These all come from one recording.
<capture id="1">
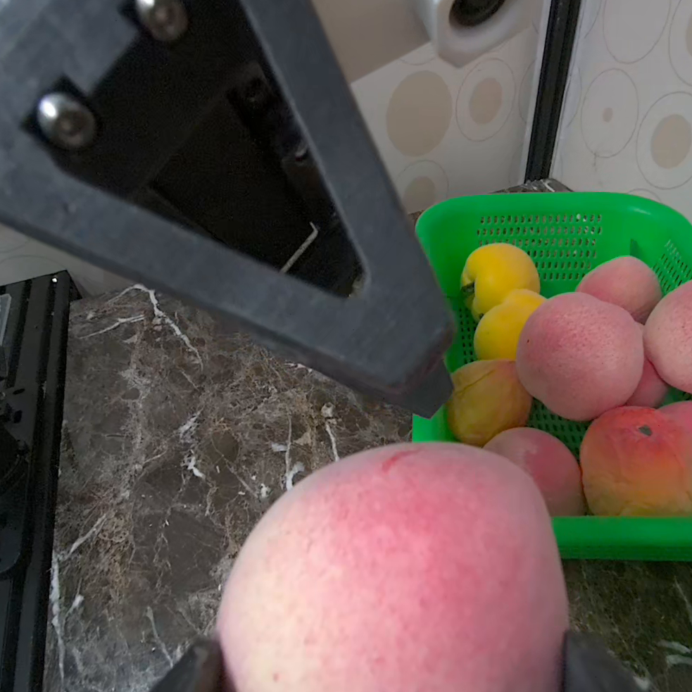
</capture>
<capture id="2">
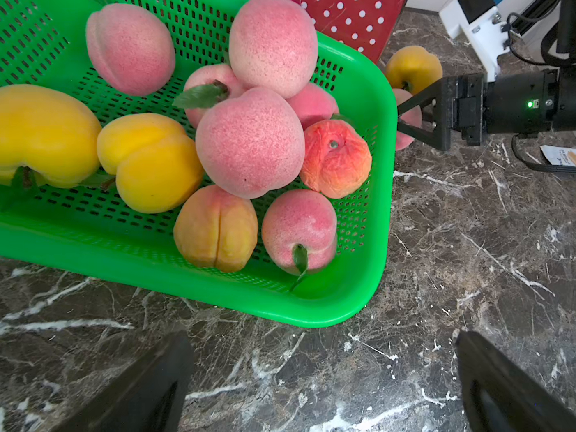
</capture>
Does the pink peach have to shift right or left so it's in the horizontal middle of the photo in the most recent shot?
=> right
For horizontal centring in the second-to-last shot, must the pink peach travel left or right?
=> left
